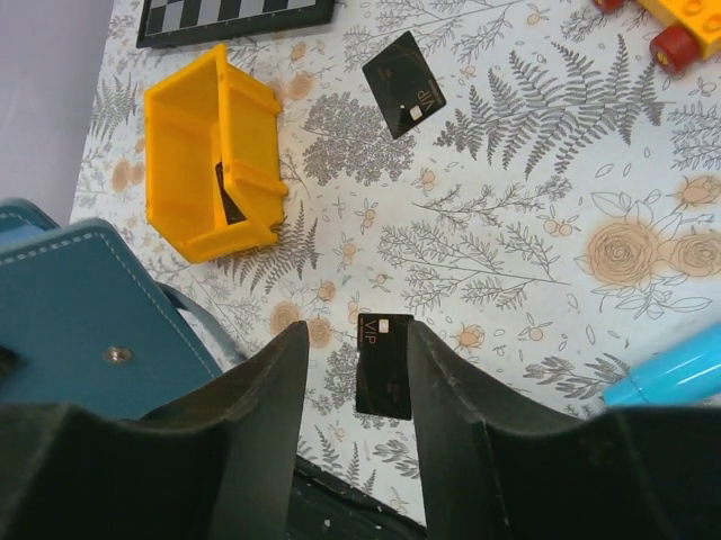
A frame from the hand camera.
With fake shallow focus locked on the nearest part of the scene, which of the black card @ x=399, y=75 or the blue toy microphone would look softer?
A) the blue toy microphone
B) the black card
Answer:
B)
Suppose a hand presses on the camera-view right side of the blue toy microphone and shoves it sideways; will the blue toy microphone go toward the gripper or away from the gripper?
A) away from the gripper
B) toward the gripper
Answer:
B)
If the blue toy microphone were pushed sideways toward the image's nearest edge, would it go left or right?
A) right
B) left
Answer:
A)
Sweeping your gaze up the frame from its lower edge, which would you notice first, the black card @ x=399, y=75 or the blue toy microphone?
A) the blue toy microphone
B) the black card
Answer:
A)
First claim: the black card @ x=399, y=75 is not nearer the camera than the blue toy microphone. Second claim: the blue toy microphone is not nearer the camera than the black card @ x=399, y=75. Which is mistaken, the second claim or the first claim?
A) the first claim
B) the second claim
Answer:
B)
